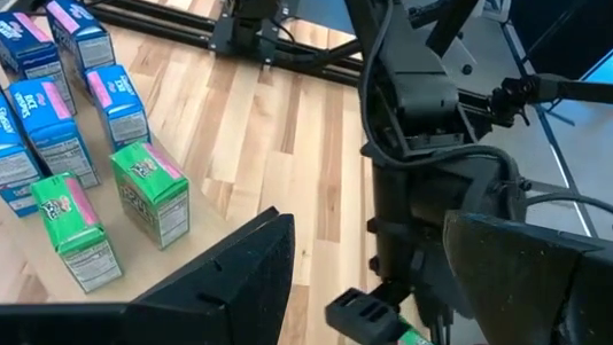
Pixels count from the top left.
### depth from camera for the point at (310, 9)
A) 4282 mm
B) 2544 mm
B

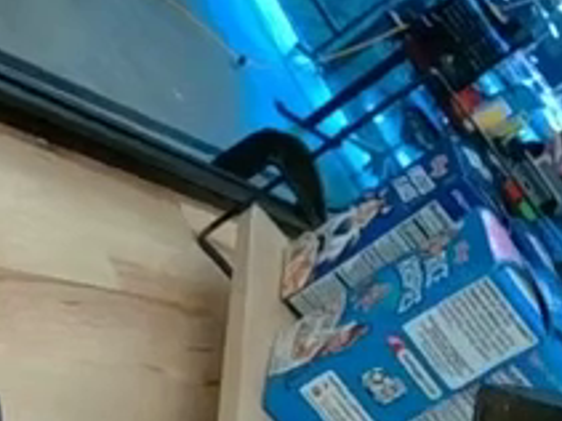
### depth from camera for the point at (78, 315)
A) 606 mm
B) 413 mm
B

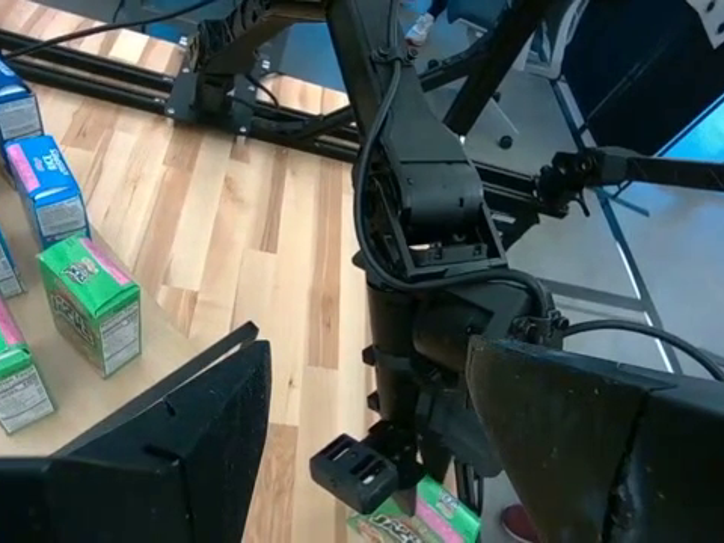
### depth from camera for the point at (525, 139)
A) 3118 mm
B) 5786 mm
A

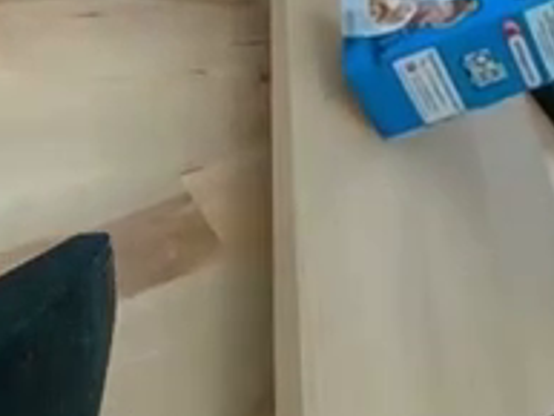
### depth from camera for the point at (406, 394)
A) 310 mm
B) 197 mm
A

